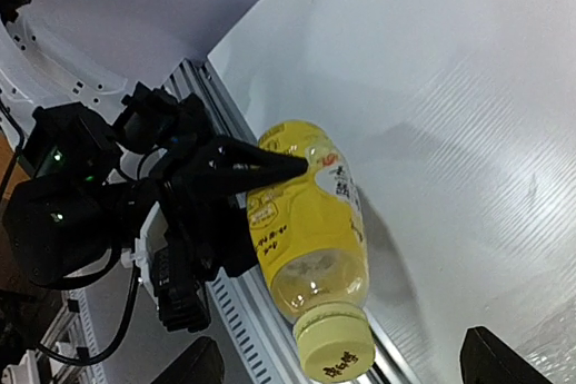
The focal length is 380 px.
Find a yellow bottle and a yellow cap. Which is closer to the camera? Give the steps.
Yellow bottle: pixel (305, 218), depth ~ 20.4 cm
Yellow cap: pixel (333, 334), depth ~ 13.7 cm
Compare the depths: 13.7 < 20.4
Closer: yellow cap
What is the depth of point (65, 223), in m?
0.206
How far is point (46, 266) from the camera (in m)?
0.206
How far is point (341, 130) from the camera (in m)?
0.439
